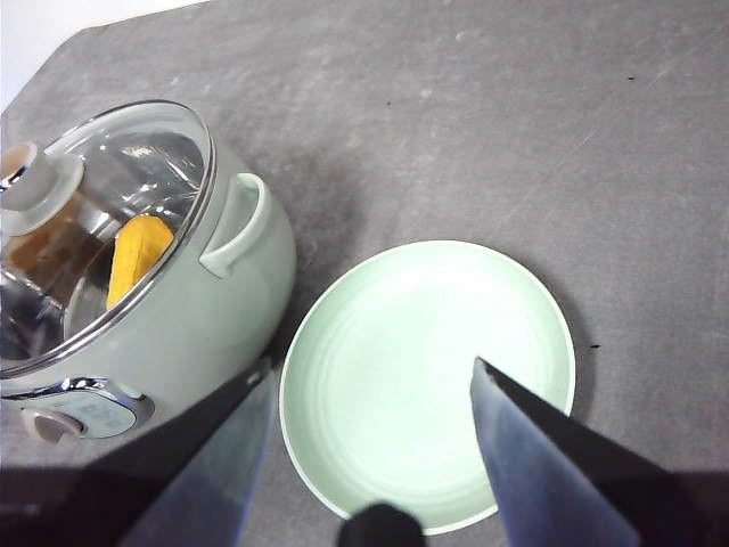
The gap between the jaw tips and the corn near column 138, row 258 is about thirty-three centimetres.
Pointing the fingers straight at the bare plate near column 428, row 381 calls for a shift of four centimetres right and twelve centimetres down.
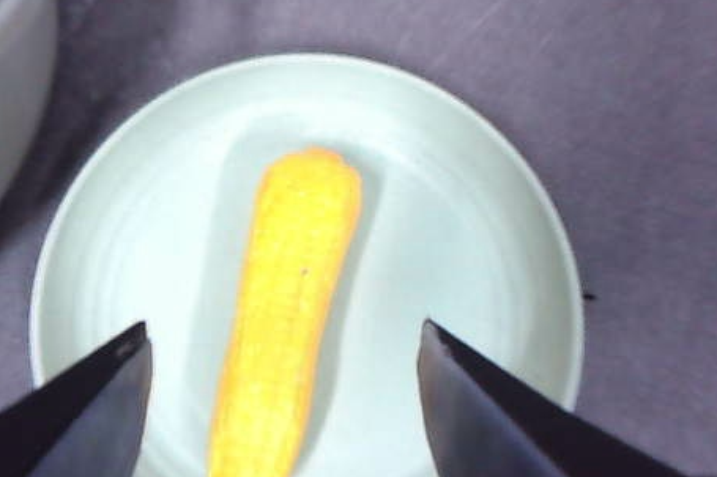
The gap between the jaw tips and the corn near column 284, row 323 is about eleven centimetres.
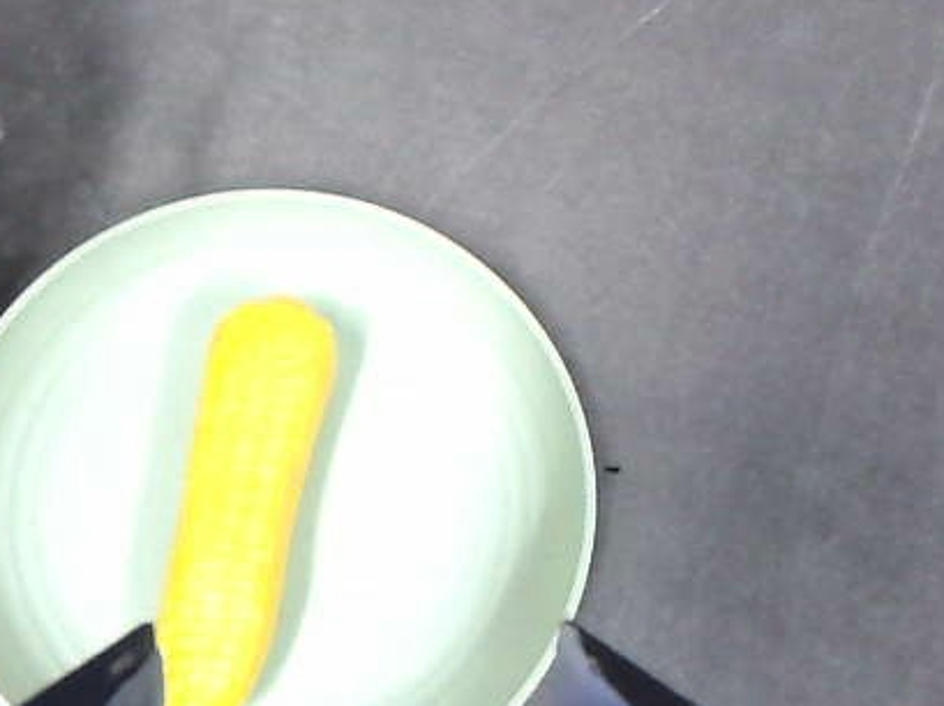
The gap between the jaw tips and the corn near column 243, row 511 is about seventeen centimetres.
